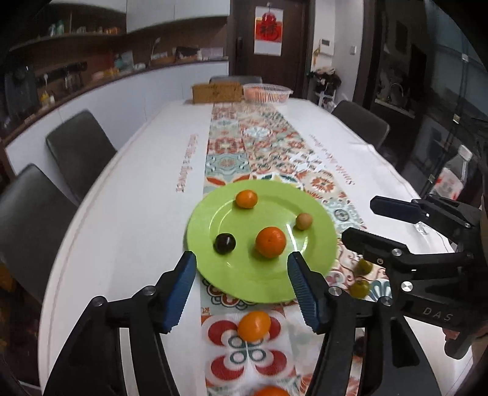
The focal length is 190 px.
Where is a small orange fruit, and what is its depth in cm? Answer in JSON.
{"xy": [270, 239], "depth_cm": 23.6}
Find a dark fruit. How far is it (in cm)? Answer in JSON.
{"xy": [224, 244], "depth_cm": 24.0}
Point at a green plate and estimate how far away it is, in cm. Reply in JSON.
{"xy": [243, 274], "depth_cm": 22.6}
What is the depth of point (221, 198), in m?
0.312
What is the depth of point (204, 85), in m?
0.787
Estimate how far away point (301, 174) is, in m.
0.401
